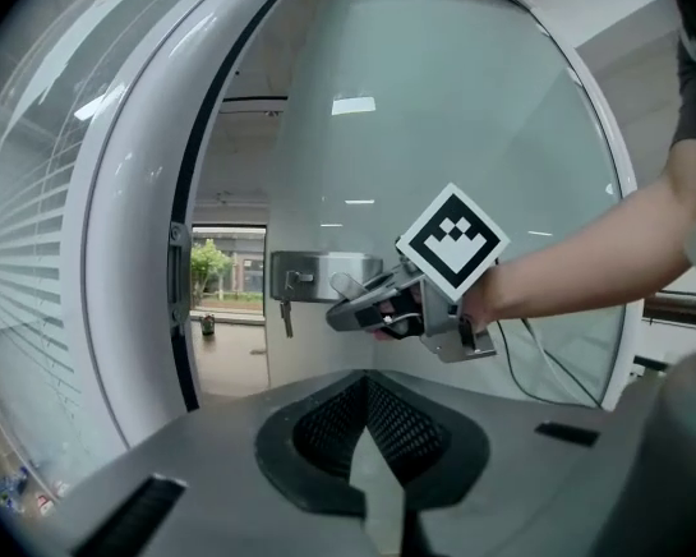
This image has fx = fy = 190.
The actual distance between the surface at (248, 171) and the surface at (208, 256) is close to 1.82 m.
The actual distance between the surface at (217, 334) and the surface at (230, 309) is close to 1.00 m.
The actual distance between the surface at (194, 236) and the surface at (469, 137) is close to 4.59 m.
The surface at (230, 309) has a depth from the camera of 3.56 m.
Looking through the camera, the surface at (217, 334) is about 2.65 m away.
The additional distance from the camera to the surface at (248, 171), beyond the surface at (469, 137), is 2.28 m.
